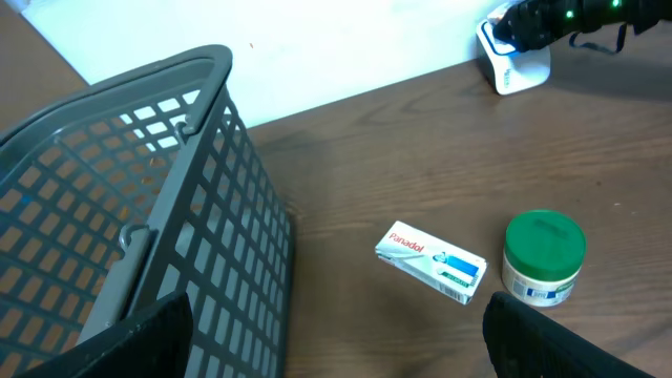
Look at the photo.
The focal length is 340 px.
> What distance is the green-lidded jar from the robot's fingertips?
28.4 cm
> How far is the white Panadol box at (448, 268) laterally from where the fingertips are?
right 12.2 cm
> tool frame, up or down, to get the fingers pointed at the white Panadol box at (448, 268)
down
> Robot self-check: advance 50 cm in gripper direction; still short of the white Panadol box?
no
